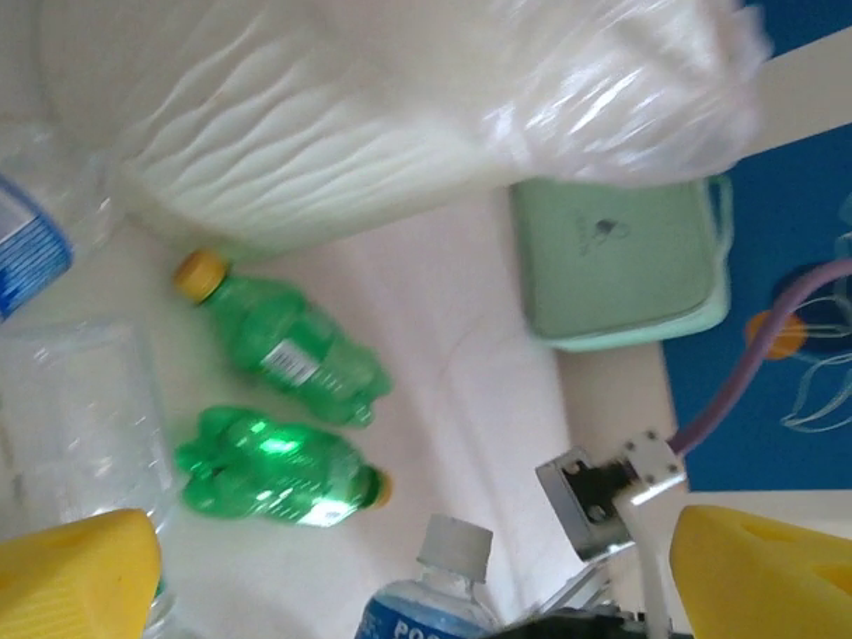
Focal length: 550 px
In OpenGL-style texture coordinates with v = 0 at the bottom of the image, which has the greater v, the yellow cap at (x=202, y=269) or the green bottle at (x=293, y=472)?

the yellow cap

To centre the yellow cap at (x=202, y=269) in the frame, would a left or right pan of the camera help?

left

Trimming the picture strip by strip from its bottom, does the green bottle at (x=293, y=472) survive longer than the yellow cap at (x=202, y=269)?

no

To extend this photo's scene beyond the green bottle at (x=293, y=472), continuing away from the gripper, should I add canvas on the right or left edge?

left

